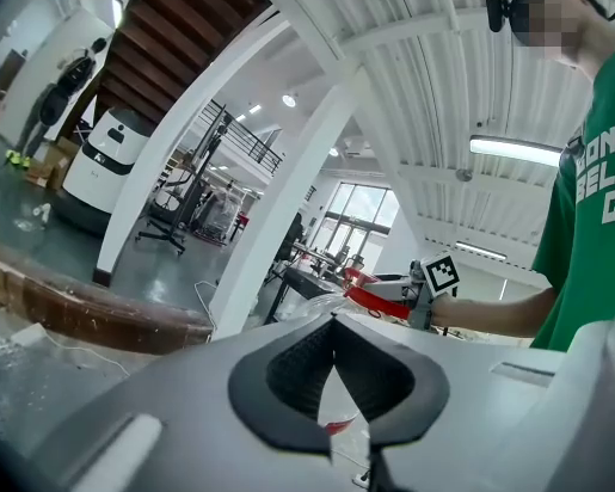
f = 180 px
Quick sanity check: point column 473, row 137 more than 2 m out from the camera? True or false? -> false
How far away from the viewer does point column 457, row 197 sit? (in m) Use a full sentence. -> The camera sees point column 457, row 197 at a depth of 2.31 m.
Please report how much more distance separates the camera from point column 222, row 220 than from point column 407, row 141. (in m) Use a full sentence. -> Point column 222, row 220 sits deeper in the scene than point column 407, row 141, by 1.62 m.
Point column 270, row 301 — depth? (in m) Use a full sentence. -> Point column 270, row 301 is at a depth of 2.23 m.
